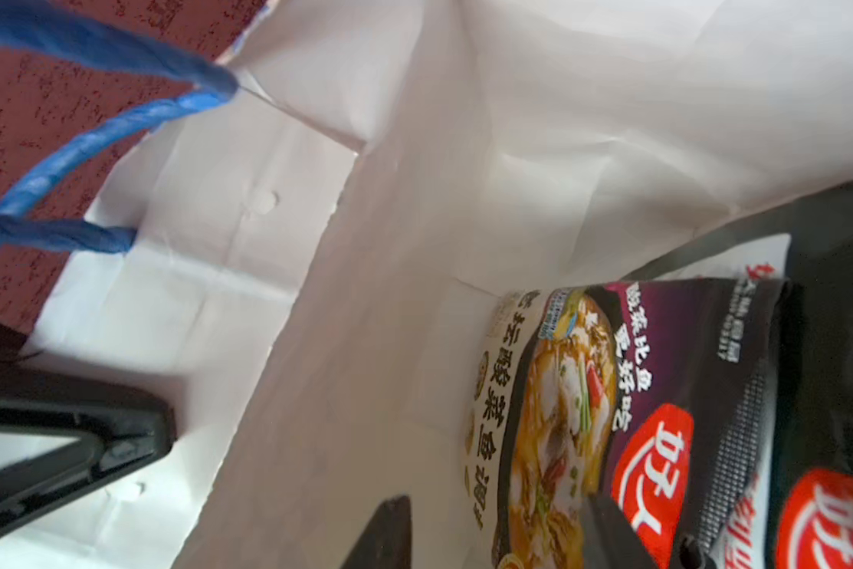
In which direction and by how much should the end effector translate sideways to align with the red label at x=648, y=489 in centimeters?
Right: 4.8 centimeters.
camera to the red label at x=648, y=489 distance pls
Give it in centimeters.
Roughly 15.9 centimeters.
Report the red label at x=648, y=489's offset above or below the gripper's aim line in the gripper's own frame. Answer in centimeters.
Down: 4.8 centimeters.
